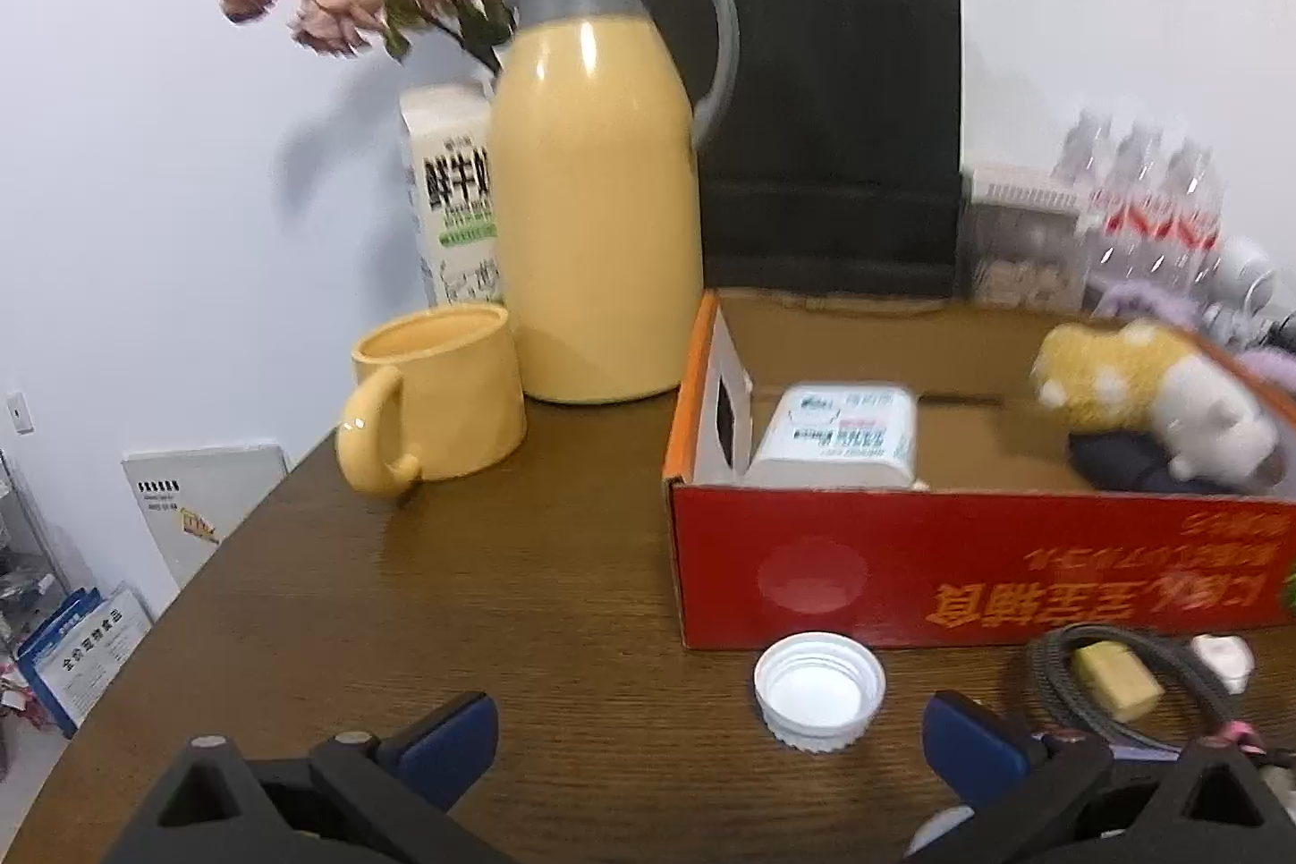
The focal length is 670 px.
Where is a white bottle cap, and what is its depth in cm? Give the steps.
Location: (818, 691)
Edges: (753, 692), (885, 692)
Size in the image = 885 - 753 = 132 px
True size ~ 4.1 cm
Depth = focal length * true size / size in the image = 670 * 4.1 / 132 = 20.8 cm
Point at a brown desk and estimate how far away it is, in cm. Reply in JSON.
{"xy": [554, 580], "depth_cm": 27.4}
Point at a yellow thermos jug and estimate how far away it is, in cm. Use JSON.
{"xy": [594, 204], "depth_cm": 34.9}
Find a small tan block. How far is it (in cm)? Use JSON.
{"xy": [1118, 682], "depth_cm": 19.5}
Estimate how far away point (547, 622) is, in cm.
25.3
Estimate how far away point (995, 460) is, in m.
0.343
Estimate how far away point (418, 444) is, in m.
0.330
